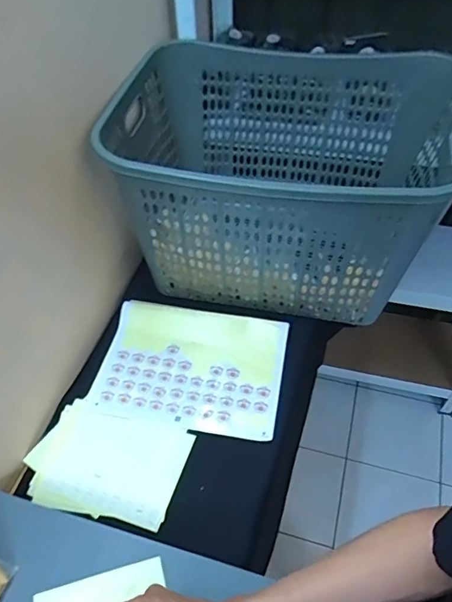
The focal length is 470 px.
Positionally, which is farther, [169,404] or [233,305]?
[233,305]

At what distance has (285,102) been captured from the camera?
1003mm

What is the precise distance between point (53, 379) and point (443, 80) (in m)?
0.88

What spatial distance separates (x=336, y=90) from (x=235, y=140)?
233 mm

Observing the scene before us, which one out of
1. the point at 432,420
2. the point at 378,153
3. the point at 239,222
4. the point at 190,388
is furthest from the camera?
the point at 432,420

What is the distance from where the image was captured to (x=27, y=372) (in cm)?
75.4

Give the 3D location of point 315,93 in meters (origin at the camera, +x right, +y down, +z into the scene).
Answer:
(0.175, -0.408, 0.990)

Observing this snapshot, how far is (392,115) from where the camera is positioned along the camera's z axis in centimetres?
98.5

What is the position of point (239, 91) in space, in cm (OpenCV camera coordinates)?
(2.5, -42.9, 102.3)

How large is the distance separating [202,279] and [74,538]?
1.626 ft

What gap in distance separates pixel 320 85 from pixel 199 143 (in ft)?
0.91

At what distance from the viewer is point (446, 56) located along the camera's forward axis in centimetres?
87.9

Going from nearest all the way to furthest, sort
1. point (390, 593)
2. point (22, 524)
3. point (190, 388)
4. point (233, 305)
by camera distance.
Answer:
1. point (390, 593)
2. point (22, 524)
3. point (190, 388)
4. point (233, 305)

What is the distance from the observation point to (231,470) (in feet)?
2.36

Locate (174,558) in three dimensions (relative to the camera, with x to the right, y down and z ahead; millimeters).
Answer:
(-67, 334, 564)

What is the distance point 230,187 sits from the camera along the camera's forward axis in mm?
681

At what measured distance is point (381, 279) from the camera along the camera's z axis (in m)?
0.80

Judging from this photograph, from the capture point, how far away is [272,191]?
0.67m

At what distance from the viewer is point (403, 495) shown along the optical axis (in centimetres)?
149.2

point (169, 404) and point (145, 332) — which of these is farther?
point (145, 332)

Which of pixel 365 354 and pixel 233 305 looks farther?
pixel 365 354

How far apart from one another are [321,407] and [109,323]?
3.329 feet

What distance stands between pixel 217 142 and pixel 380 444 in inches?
44.88
